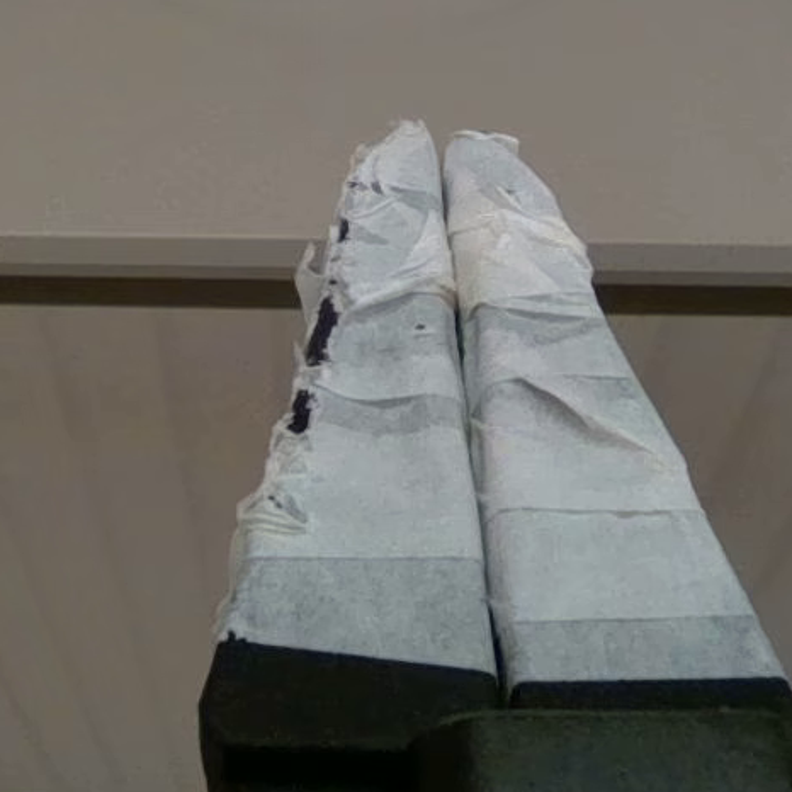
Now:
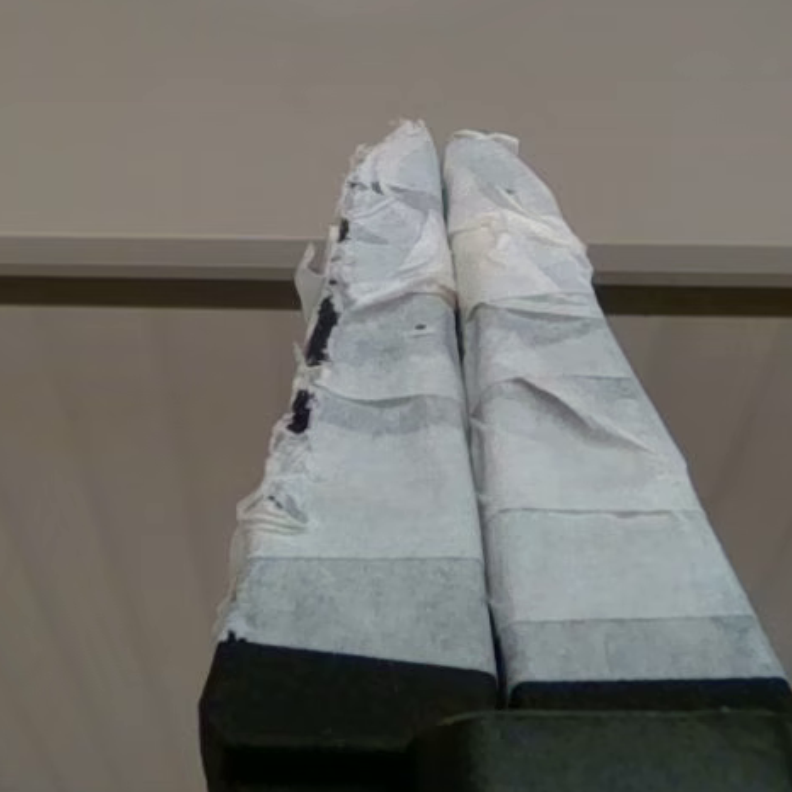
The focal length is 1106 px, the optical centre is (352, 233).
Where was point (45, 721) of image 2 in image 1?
[45, 722]
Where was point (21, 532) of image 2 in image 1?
[22, 532]
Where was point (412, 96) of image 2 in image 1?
[412, 100]
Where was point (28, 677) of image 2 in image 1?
[28, 678]
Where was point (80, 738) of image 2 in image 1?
[80, 739]
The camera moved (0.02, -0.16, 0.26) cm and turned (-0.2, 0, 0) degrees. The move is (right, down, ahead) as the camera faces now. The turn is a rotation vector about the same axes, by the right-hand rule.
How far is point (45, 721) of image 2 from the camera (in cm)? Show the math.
In image 1: (45, 722)
Lens distortion: small
Corrected for the turn = (45, 722) rotated by (0.2, 0, 0) degrees = (45, 717)
Parallax in y = 717 - 721 = -4 px, too small to triangulate
Depth ≈ 65.7 cm
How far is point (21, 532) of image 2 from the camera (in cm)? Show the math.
In image 1: (22, 532)
Lens distortion: small
Corrected for the turn = (22, 532) rotated by (0.2, 0, 0) degrees = (22, 528)
Parallax in y = 528 - 532 = -4 px, too small to triangulate
Depth ≈ 50.3 cm
